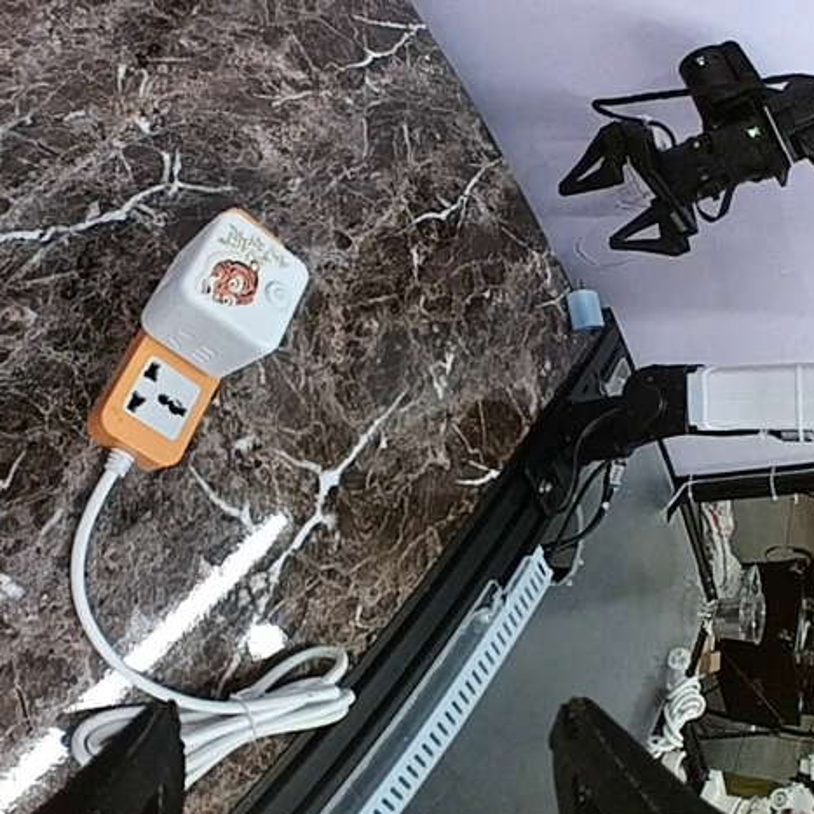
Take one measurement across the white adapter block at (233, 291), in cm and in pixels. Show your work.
Real size ≈ 7.4 cm
Edge pixels: (188, 359), (270, 236)
Apparent size = √((270 − 188)² + (359 − 236)²) = 148 px
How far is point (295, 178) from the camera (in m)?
0.414
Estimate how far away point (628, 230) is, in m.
0.564
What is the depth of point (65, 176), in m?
0.301
